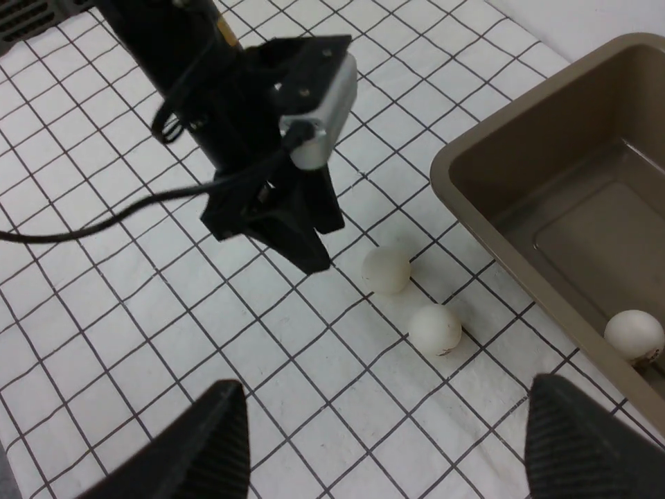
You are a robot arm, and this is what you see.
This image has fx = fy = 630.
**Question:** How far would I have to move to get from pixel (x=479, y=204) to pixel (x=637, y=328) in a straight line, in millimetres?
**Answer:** roughly 155 mm

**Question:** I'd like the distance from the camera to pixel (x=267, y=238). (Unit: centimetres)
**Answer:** roughly 38.4 cm

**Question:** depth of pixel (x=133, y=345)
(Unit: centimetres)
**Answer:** roughly 53.4 cm

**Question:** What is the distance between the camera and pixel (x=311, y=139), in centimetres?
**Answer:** roughly 34.6 cm

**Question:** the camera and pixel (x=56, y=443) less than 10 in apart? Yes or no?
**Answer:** no

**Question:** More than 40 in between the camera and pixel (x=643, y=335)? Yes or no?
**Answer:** no

